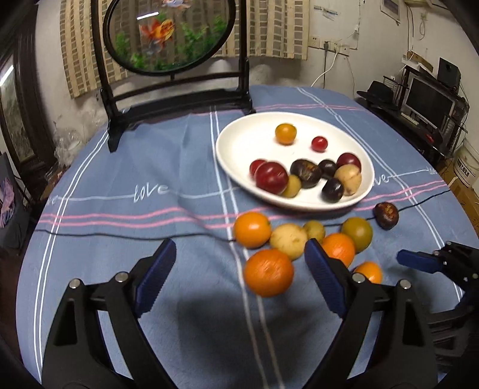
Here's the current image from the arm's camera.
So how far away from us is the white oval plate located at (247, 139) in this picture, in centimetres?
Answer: 31.6 cm
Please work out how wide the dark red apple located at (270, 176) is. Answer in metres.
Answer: 0.037 m
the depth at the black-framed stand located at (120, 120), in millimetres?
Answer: 371 mm
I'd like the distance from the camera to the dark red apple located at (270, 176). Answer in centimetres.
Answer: 19.5 cm
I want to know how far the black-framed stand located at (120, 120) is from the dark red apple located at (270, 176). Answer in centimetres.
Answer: 41.0 cm
